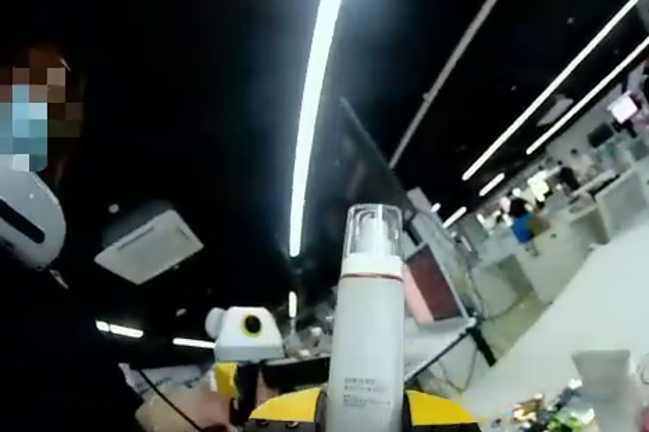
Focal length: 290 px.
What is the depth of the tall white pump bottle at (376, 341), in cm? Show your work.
Real size ≈ 2.7 cm
Edge pixels: (332, 340), (403, 343)
Apparent size = sqrt((403 - 332)^2 + (343 - 340)^2) = 71 px
Depth = focal length * real size / apparent size = 290 * 2.7 / 71 = 11.0 cm
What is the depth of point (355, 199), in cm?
87.4
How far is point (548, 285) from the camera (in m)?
2.682
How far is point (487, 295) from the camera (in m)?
3.681
